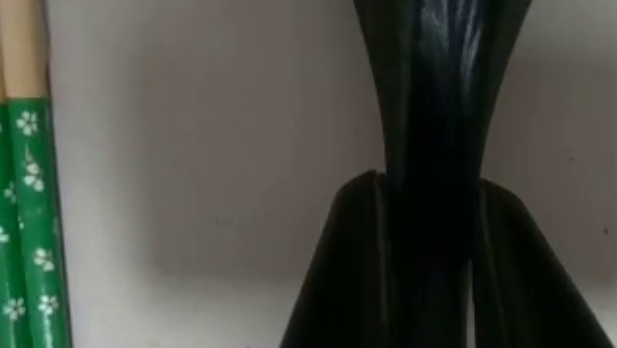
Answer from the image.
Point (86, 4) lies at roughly 142 millimeters from the camera.
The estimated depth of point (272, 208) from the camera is 144 millimeters.
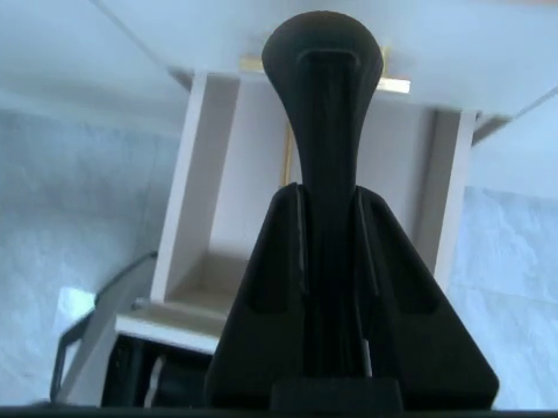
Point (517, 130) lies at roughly 463 millimeters from the camera.
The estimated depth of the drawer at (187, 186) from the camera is 504 millimeters.
